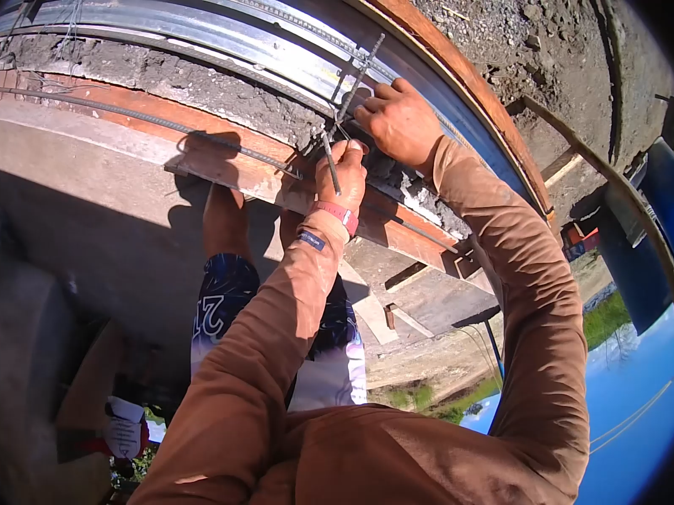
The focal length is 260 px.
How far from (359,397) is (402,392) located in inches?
317.65

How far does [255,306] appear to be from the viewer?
289 mm

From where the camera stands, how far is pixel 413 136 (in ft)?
0.934

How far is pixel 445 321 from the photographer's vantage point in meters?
2.286

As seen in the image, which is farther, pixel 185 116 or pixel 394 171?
pixel 394 171

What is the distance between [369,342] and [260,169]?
2.295 m

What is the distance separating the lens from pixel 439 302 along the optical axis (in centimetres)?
197.5

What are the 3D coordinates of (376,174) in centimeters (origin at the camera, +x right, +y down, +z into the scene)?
(7.4, -14.1, 45.5)

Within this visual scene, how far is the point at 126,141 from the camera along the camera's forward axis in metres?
0.297

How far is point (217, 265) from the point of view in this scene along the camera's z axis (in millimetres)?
444

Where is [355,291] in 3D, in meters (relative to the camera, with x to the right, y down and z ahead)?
(0.115, 0.242, 1.626)

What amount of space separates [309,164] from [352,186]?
12.9 cm

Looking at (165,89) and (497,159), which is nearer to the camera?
(165,89)

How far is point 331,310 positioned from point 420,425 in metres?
0.365

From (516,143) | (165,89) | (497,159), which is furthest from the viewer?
(497,159)

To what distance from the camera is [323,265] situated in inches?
12.56

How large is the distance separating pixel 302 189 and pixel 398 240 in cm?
26.2

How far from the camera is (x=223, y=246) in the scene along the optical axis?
1.576 ft

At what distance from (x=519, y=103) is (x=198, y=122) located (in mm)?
1009

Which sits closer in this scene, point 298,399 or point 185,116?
point 185,116

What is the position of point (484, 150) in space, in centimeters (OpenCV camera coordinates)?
(32.0, -21.5, 46.0)

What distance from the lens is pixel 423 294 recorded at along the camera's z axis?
1.845 metres

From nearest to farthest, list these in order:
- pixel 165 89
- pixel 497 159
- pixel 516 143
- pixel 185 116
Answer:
pixel 165 89
pixel 185 116
pixel 516 143
pixel 497 159
